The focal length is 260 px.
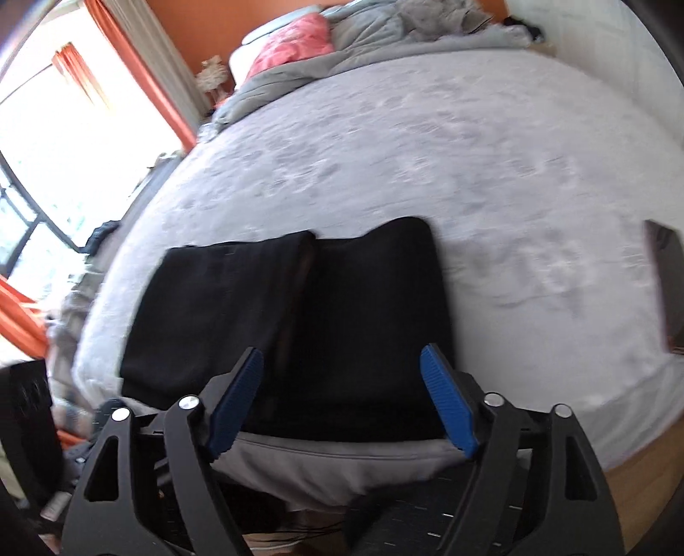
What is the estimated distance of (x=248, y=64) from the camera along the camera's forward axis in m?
1.345

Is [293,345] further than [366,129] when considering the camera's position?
No

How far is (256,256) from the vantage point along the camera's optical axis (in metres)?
0.236

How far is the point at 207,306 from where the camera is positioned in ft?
0.738

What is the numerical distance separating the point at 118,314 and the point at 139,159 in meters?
1.854

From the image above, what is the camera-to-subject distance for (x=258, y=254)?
23.7cm

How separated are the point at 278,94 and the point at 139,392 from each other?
121.2 centimetres

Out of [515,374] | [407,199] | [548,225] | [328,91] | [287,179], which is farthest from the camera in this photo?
[328,91]

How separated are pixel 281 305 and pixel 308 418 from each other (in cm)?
8.4

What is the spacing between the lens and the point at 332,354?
0.171 meters

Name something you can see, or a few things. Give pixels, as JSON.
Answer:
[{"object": "rumpled duvet", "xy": [384, 34]}]

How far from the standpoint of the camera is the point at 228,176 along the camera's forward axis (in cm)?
54.7

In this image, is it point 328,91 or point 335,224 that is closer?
point 335,224

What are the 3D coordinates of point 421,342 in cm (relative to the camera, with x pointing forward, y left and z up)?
(15.5, -5.0, -4.0)

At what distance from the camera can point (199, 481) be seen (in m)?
0.040

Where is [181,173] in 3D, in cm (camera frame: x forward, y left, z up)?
(81.3, 60.8, 40.0)

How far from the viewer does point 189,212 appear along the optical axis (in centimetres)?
51.5

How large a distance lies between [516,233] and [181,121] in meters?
2.238
